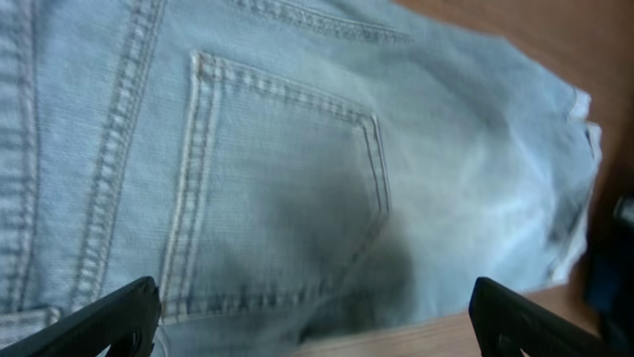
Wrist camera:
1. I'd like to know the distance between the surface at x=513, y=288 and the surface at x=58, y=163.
40.1cm
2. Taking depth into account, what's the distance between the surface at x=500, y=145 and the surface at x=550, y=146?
9.5cm
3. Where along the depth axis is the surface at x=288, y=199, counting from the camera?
18.8cm
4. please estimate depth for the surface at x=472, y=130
26.0cm
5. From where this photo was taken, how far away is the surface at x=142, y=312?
8.7cm
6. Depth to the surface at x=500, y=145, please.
28.0cm
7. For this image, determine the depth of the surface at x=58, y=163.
13.1cm
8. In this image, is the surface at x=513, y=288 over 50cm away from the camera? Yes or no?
No
